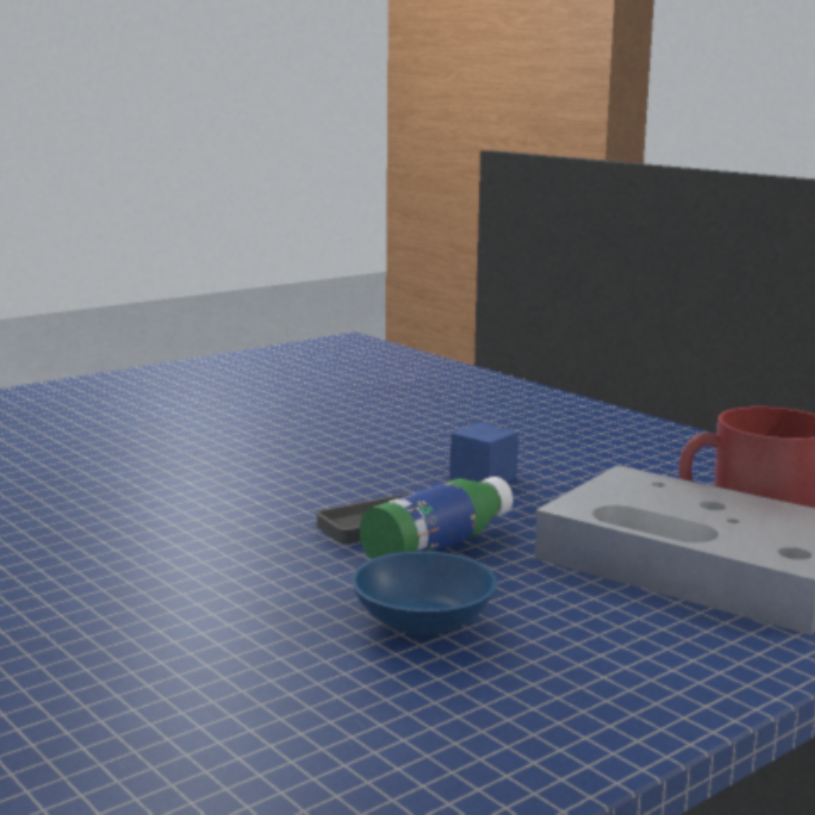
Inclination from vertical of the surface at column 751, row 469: 1 degree
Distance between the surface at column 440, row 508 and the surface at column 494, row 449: 0.163 m
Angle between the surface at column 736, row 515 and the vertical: 89 degrees
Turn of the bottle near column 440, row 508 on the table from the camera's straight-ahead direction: 44 degrees
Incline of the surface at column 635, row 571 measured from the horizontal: 90 degrees
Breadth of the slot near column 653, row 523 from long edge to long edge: 0.041 m
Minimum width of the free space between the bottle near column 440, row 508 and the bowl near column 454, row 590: 0.024 m
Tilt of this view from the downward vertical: 74 degrees
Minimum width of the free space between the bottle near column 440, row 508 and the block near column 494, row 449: 0.068 m
